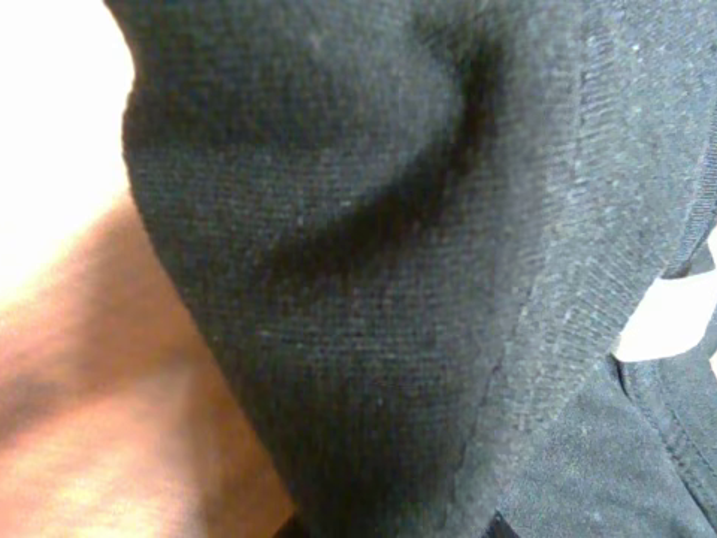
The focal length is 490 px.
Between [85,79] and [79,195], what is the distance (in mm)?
32

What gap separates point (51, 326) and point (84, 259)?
0.019 m

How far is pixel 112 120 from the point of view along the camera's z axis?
0.141m

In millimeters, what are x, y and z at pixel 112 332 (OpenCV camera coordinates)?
(-66, 17, 137)

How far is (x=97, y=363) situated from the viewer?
0.445 ft

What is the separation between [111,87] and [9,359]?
77 millimetres

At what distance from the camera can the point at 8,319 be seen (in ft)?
0.428

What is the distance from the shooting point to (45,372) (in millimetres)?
132

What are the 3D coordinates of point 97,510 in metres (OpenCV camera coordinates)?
(-0.068, 0.064, 0.133)

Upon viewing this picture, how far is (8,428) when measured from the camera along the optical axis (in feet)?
0.423

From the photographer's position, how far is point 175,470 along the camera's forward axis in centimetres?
13.9

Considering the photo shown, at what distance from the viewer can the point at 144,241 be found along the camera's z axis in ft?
0.463

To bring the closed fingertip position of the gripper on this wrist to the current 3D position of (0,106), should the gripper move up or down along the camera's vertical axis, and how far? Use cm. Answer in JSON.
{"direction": "up", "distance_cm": 7.6}

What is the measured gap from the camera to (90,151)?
0.456ft

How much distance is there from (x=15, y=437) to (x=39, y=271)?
42 millimetres

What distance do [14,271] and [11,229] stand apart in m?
0.011

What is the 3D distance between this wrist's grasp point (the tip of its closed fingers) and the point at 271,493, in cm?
7.0

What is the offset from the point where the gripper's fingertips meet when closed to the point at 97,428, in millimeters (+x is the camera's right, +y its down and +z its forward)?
(-77, 8, 40)

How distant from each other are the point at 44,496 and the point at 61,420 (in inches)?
0.75

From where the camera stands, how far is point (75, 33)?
0.140 metres

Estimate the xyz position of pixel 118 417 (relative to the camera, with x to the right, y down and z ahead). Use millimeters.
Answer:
(-64, 40, 136)
